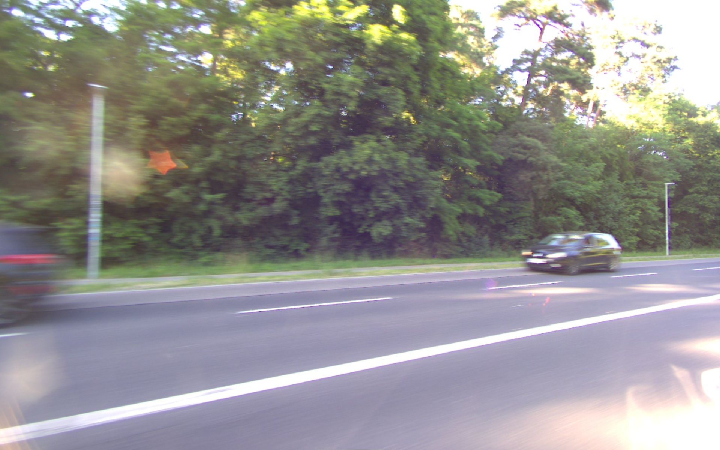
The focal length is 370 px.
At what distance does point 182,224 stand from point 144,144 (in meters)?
3.60

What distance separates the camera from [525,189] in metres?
24.2

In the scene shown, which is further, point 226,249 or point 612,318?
point 226,249

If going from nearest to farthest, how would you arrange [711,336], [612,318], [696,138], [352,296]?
[711,336]
[612,318]
[352,296]
[696,138]

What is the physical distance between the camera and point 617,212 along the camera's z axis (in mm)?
30472

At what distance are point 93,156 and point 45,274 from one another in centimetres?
900

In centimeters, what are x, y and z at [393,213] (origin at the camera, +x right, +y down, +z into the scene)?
(144, -65, 1747)

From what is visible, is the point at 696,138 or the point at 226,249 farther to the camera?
the point at 696,138

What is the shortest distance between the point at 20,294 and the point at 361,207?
12.4 metres

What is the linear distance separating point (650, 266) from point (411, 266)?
33.7 feet

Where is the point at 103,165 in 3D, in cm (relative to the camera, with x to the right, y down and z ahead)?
(-855, -196, 1218)

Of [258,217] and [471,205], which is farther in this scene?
[471,205]

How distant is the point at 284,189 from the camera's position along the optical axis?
51.0ft

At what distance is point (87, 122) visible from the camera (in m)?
13.4

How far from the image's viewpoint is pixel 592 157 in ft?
93.2

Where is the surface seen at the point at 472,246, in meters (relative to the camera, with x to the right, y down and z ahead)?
(6.52, 1.10, 21.91)

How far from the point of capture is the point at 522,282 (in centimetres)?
1047

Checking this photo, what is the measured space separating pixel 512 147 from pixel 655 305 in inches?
596

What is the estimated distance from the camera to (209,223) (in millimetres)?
14294

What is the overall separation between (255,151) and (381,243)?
7.50 metres

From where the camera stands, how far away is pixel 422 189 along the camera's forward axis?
656 inches

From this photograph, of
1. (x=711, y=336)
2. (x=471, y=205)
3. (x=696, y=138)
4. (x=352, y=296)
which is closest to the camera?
(x=711, y=336)

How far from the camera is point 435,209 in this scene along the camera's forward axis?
19684 mm
